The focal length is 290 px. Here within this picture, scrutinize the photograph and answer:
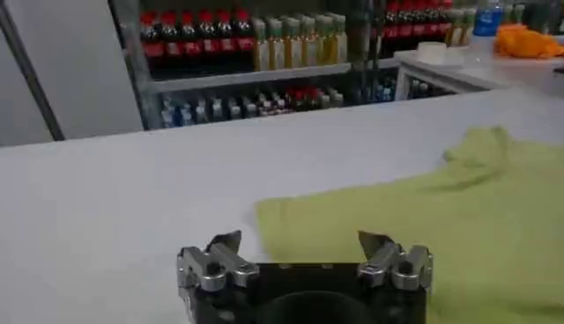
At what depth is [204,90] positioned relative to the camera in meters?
1.416

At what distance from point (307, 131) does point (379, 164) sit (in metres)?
0.156

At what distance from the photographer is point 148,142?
1.703 feet

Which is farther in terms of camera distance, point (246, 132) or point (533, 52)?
point (533, 52)

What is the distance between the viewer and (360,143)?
48.3cm

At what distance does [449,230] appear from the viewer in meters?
0.298

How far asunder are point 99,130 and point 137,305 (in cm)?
182.9

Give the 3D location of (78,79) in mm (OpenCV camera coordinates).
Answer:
(-1120, -473, 1583)

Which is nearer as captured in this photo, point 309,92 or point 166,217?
point 166,217

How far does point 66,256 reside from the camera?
290 mm

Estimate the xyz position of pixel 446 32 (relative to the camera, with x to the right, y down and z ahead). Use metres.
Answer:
(0.797, -0.653, 1.408)

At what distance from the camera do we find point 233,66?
1240mm

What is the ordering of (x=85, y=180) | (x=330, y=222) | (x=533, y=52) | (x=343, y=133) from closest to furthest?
(x=330, y=222) → (x=85, y=180) → (x=343, y=133) → (x=533, y=52)

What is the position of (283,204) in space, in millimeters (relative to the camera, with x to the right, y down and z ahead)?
(0, 46, 342)

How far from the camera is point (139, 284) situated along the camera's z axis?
257 millimetres

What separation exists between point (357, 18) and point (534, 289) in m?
1.229

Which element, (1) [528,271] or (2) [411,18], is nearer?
(1) [528,271]

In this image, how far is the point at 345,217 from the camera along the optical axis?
1.057ft

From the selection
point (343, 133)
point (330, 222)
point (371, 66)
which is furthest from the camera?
point (371, 66)

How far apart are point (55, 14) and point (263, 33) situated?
3.564 ft

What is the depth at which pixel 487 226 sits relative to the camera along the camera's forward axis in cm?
30.1

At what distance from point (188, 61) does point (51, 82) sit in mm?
953

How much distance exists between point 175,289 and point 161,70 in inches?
44.51
